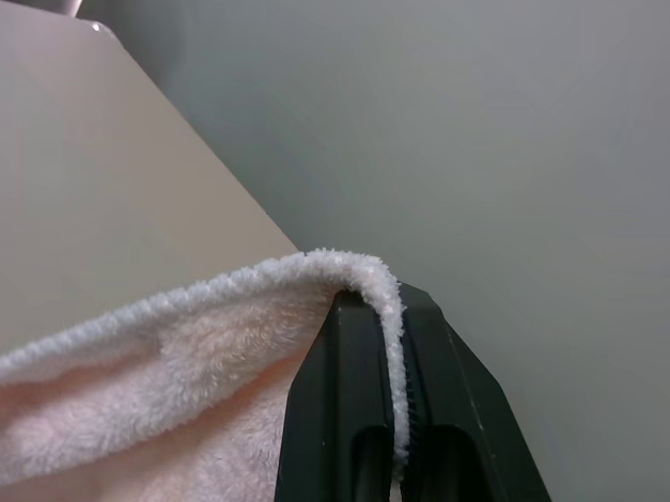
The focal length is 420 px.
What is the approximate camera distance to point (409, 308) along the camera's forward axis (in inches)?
2.99

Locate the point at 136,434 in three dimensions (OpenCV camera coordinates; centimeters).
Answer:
(-4.8, 4.4, 10.0)

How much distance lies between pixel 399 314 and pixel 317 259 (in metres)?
0.019

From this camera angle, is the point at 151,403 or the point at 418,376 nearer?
the point at 418,376

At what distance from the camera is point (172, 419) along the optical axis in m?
0.097

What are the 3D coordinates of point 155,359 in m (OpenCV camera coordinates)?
(-0.041, 0.025, 0.096)

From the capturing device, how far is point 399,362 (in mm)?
70

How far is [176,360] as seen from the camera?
3.63 inches

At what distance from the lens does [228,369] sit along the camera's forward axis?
0.294 feet

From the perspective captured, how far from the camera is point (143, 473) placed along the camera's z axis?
10.8 cm

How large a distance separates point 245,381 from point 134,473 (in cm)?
4.8

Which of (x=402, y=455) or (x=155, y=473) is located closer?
(x=402, y=455)

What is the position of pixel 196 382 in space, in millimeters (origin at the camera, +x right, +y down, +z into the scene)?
(-30, 29, 92)

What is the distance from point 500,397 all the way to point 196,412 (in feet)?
0.221

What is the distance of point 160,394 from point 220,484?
0.025 metres

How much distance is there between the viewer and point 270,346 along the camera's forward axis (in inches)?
3.41

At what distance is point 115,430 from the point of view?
0.101 m

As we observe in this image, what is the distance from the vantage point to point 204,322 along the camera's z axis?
0.088 m
